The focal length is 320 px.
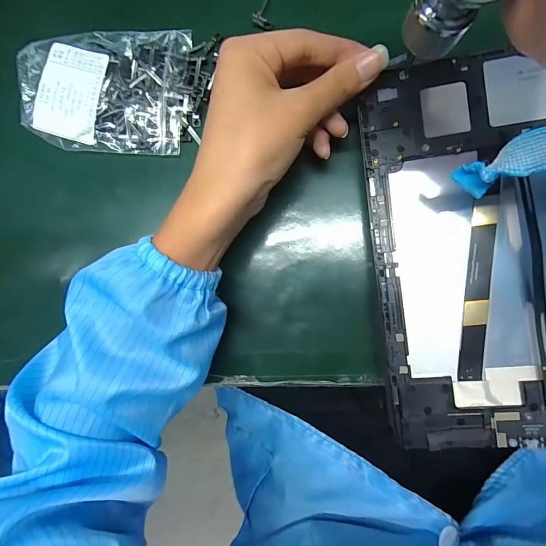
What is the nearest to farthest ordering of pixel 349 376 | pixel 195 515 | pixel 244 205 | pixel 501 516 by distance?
1. pixel 244 205
2. pixel 349 376
3. pixel 501 516
4. pixel 195 515

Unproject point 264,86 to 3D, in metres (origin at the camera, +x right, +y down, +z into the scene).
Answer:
(-0.005, -0.106, 0.184)

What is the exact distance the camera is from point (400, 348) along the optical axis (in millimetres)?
208

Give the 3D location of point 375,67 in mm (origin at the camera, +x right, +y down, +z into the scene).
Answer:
(61, -121, 192)

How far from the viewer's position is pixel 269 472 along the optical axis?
37.8cm

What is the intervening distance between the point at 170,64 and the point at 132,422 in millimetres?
263

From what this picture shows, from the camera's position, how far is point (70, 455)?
19.8 cm

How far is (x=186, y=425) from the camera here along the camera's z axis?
1.073 meters

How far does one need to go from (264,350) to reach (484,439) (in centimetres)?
15.1

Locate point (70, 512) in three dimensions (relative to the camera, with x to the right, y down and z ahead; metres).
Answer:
(-0.128, 0.151, 0.204)

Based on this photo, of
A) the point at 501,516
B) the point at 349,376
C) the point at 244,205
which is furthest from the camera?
the point at 501,516

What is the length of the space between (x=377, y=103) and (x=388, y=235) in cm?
8.6

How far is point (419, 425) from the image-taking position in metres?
0.205

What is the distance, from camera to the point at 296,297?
0.245m

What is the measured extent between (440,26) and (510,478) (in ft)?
1.240

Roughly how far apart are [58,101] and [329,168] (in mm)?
220

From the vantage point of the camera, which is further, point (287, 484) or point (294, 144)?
point (287, 484)

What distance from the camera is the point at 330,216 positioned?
243 mm

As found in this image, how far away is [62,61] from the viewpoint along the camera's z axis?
256mm

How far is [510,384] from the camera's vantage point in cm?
19.7

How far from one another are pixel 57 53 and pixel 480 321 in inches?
14.42

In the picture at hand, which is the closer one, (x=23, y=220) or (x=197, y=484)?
(x=23, y=220)

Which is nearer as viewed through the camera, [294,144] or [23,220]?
[294,144]
